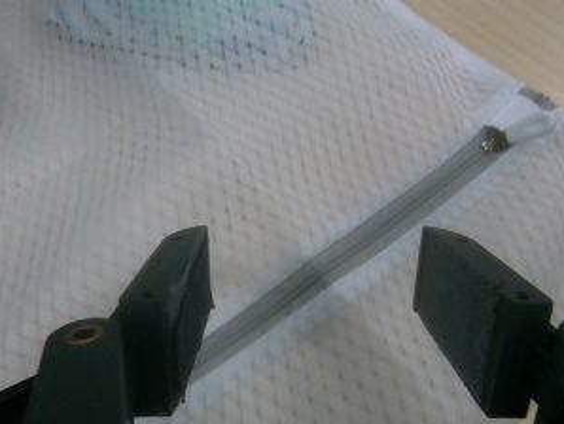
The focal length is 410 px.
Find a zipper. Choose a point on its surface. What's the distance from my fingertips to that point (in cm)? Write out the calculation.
Where the fingertips would meet: pixel (307, 258), depth ≈ 11.2 cm
Zipper: pixel (368, 243), depth ≈ 16.7 cm
Ahead = object depth - fingertip depth = 16.7 - 11.2 = 5.5 cm
Right of the fingertips ≈ 2.9 cm
Down from the fingertips ≈ -0.2 cm
Total distance = sqrt(ahead^2 + right^2 + down^2) = sqrt(5.5^2 + 2.9^2 + (-0.2)^2) = 6.2 cm
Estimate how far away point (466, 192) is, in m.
0.179
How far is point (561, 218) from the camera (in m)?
0.172
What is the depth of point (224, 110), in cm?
19.6
